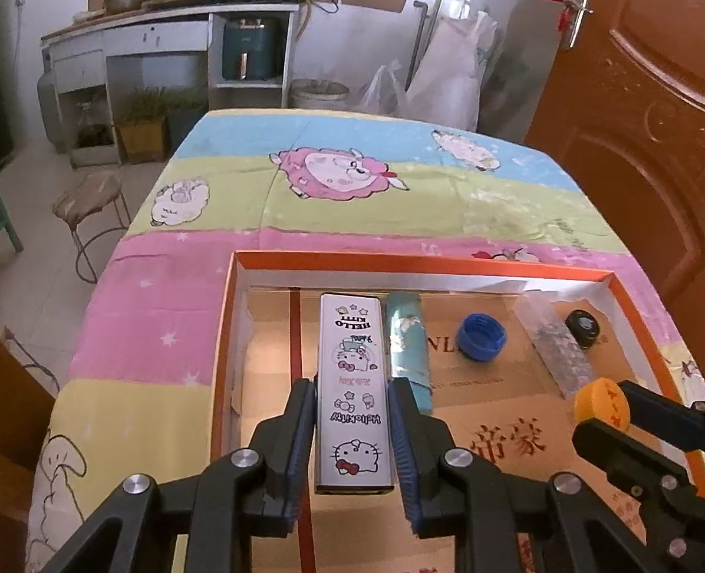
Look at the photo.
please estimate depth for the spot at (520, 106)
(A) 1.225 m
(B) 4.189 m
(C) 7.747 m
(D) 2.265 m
(A)
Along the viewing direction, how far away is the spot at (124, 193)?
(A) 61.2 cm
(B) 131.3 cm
(B)
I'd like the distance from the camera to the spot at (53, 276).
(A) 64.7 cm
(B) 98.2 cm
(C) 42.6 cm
(B)
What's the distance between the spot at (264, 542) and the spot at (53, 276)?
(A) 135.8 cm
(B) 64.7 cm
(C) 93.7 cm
(A)
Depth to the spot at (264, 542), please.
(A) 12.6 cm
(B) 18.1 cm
(A)
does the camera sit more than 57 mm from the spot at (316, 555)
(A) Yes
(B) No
(A)
